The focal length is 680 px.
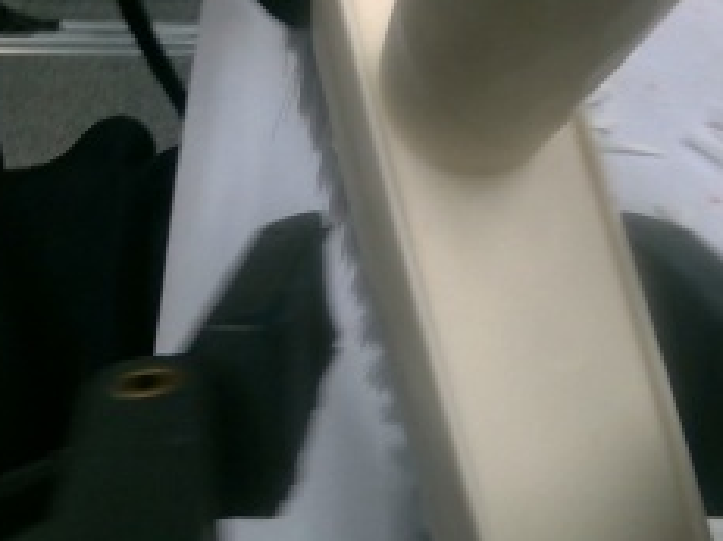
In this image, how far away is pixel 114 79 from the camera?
1220 millimetres

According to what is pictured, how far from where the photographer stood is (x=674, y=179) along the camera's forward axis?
230mm

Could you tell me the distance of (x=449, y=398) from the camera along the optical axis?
3.06 inches

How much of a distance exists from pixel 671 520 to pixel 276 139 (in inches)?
7.51

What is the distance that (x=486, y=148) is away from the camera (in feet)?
0.28

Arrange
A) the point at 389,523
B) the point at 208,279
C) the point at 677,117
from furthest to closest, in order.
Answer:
the point at 677,117 > the point at 208,279 > the point at 389,523

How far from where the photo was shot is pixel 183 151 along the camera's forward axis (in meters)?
0.23

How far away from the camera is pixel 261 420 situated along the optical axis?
76 mm

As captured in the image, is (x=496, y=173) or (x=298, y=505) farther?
(x=298, y=505)

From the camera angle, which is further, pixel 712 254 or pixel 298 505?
pixel 298 505

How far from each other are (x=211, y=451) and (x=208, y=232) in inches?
6.07

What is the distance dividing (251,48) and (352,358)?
14.2 centimetres

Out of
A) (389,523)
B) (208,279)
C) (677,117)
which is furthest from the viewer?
(677,117)

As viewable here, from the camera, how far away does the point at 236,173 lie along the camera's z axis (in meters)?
0.23

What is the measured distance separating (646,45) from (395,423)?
200 mm

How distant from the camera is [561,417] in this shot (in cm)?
7.7

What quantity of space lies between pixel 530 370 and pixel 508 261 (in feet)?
0.04

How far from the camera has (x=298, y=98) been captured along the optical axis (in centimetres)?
25.1

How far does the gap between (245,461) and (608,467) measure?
4.1 cm

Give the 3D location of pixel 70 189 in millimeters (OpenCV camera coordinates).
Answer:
(-121, -34, 293)

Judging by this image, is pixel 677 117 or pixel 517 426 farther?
pixel 677 117

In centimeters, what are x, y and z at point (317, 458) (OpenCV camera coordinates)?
(-1.1, 4.7, 17.2)

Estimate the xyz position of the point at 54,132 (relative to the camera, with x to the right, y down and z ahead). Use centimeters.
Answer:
(-49.8, -22.6, 114.2)
